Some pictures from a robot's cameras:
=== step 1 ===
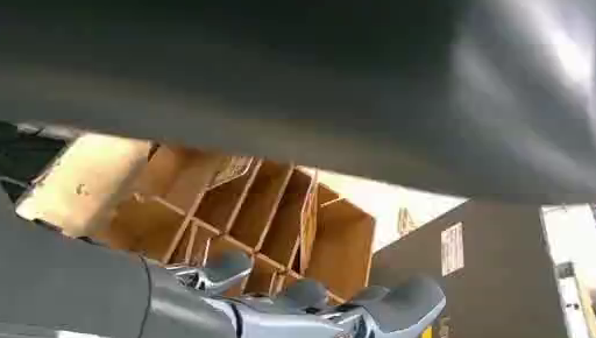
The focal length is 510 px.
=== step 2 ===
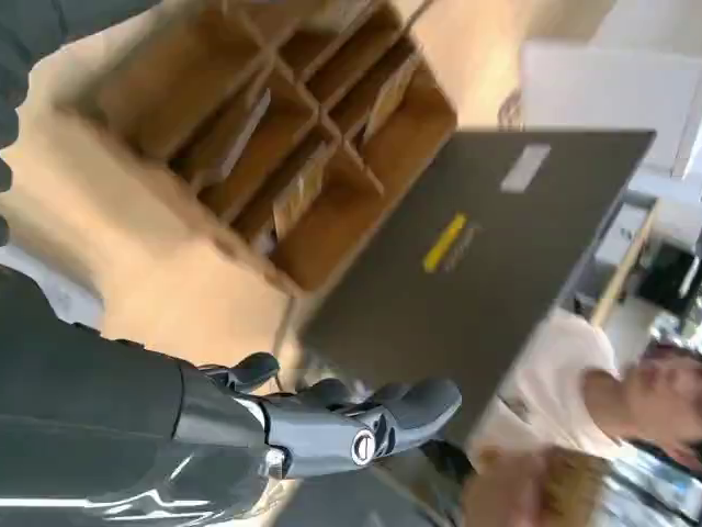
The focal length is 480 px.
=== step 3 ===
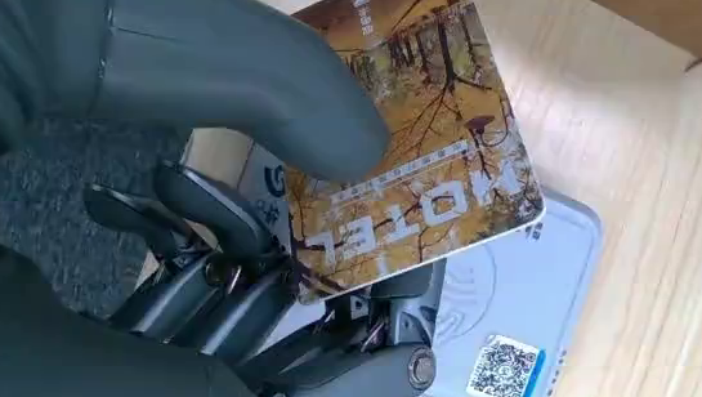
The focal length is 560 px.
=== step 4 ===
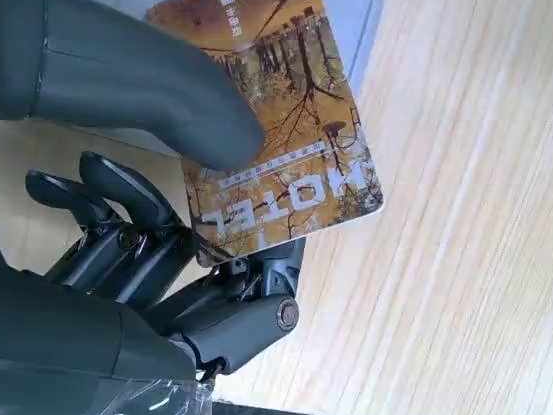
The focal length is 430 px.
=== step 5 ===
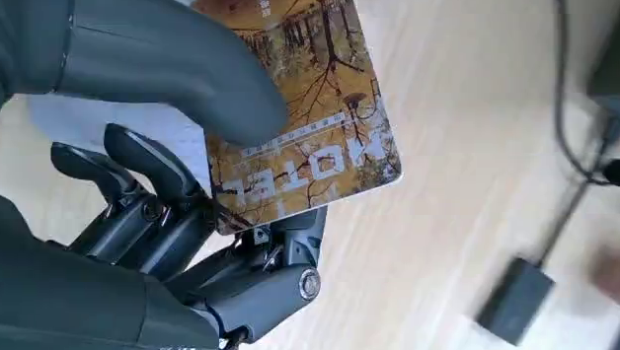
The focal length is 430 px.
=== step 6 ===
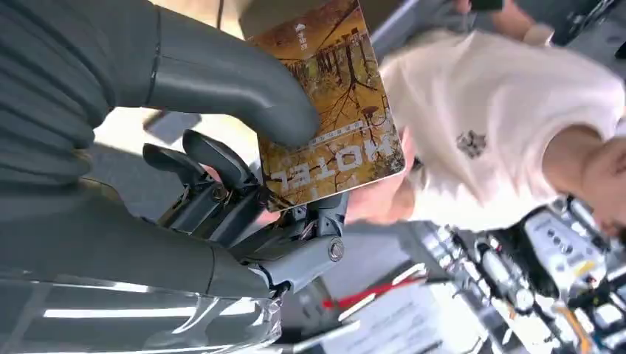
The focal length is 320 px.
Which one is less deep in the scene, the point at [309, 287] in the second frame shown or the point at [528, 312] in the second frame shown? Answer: The point at [309, 287] in the second frame shown
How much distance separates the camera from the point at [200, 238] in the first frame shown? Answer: 34.8 centimeters
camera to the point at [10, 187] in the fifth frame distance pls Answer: 21.1 centimeters
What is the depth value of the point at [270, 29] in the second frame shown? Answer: 29.8 centimeters
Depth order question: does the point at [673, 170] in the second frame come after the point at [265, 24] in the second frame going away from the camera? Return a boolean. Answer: True
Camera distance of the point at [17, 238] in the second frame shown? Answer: 28.5 centimeters
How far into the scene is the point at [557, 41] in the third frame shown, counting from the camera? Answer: 20.9 centimeters
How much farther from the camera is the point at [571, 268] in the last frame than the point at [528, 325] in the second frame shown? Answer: 126.3 centimeters
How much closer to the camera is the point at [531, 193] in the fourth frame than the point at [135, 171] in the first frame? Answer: 15.3 centimeters
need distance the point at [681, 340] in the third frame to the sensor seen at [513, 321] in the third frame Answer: 9.9 centimeters
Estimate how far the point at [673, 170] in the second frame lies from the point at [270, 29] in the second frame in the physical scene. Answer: 73.9 centimeters
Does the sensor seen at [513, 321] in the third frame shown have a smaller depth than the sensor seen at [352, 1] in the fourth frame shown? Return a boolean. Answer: False
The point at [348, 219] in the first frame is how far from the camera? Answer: 45.0 centimeters
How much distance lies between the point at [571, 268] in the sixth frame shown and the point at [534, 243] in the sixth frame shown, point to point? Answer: 20.2 centimeters
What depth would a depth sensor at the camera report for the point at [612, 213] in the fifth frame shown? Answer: 45.5 centimeters
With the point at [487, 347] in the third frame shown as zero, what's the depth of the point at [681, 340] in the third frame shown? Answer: 4.2 centimeters
